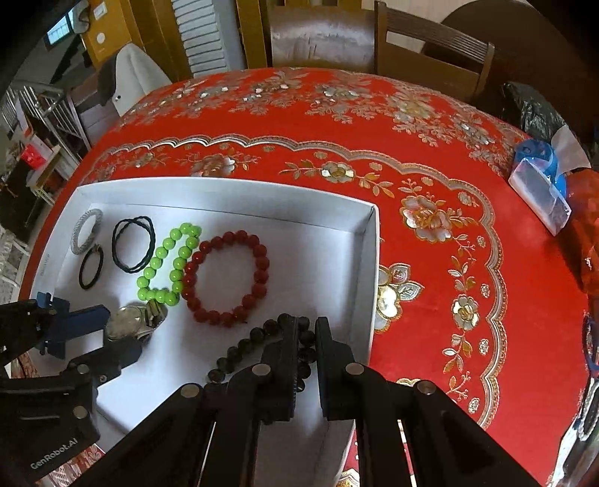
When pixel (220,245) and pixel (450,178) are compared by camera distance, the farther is pixel (450,178).
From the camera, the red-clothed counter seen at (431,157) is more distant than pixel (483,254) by 4.5 cm.
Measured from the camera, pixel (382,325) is 13.7 cm away.
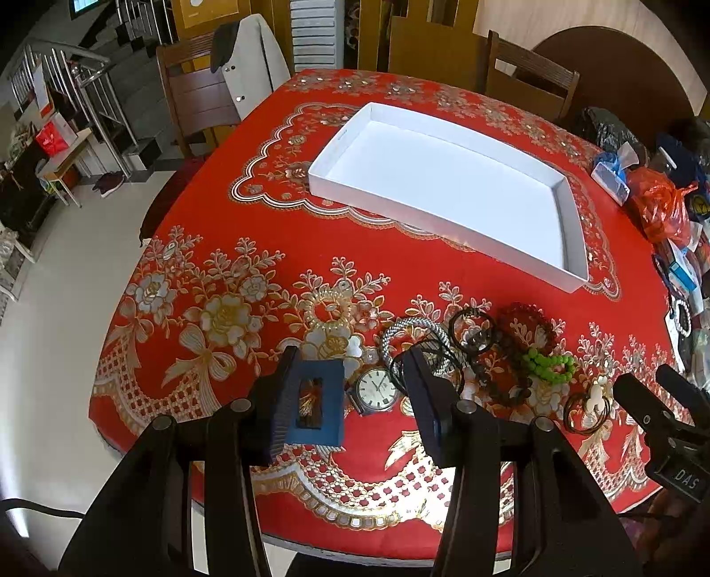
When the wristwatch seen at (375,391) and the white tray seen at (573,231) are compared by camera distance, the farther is the white tray.
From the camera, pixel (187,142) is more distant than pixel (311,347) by 58.7 cm.
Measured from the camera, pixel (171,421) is 6.5 cm away.
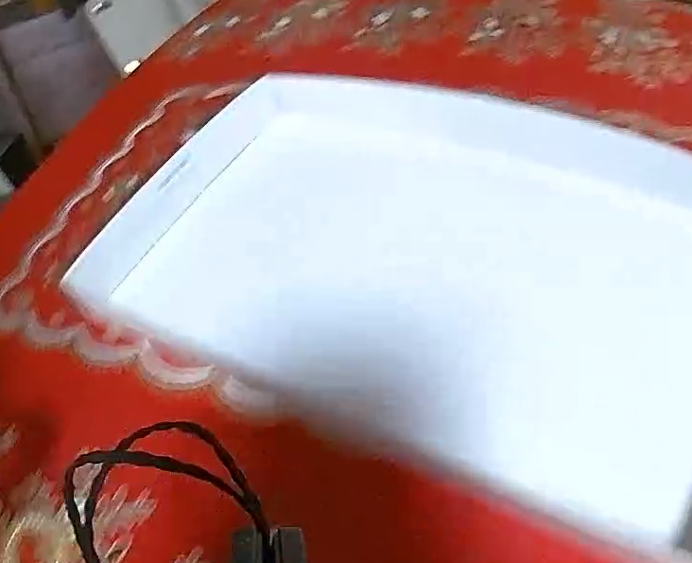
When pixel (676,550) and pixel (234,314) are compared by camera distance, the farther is pixel (234,314).
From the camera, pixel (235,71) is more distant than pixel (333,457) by 26.2 cm.
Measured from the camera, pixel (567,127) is 30.5 cm away.
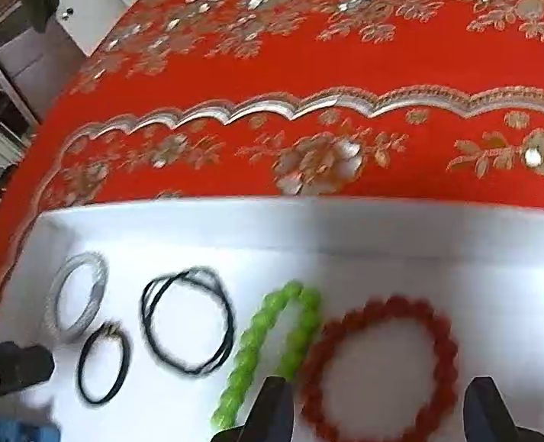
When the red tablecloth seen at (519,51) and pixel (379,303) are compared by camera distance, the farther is the red tablecloth seen at (519,51).
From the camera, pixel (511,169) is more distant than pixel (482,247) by 2.6 cm.
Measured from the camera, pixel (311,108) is 27.2 cm away.
